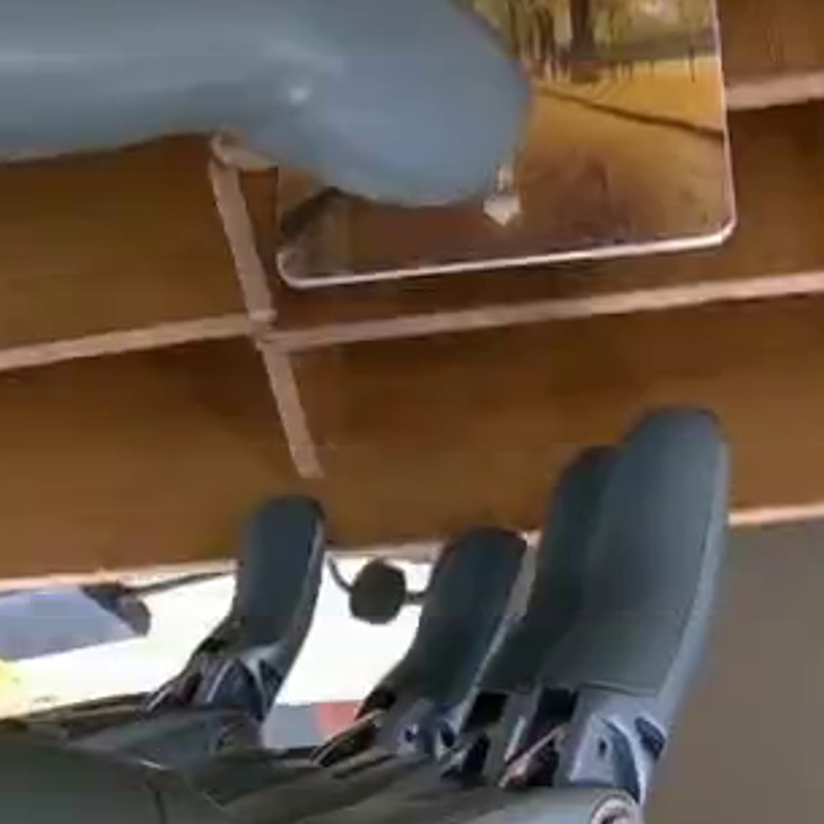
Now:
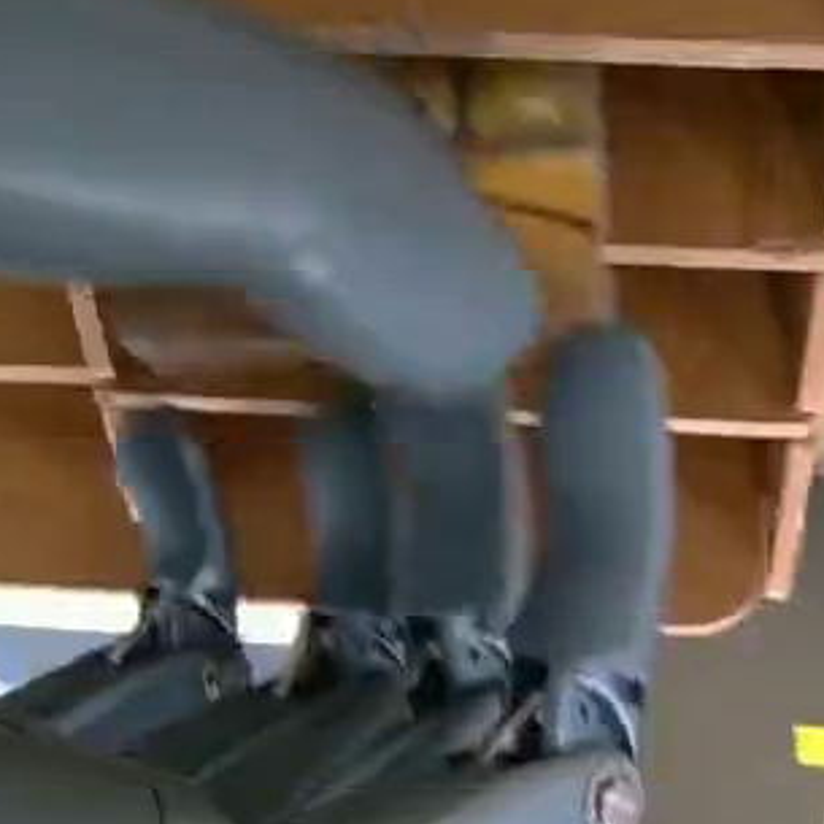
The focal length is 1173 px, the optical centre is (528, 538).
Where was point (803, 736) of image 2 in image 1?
out of view
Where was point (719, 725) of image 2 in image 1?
out of view
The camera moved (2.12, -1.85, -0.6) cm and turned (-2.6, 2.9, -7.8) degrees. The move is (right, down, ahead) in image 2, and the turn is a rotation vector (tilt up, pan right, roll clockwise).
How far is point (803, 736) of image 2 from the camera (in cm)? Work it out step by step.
Same point in image 1: out of view, so can't triangulate
Depth: about 32.4 cm
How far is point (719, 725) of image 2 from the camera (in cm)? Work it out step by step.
Same point in image 1: out of view, so can't triangulate
Depth: about 32.6 cm
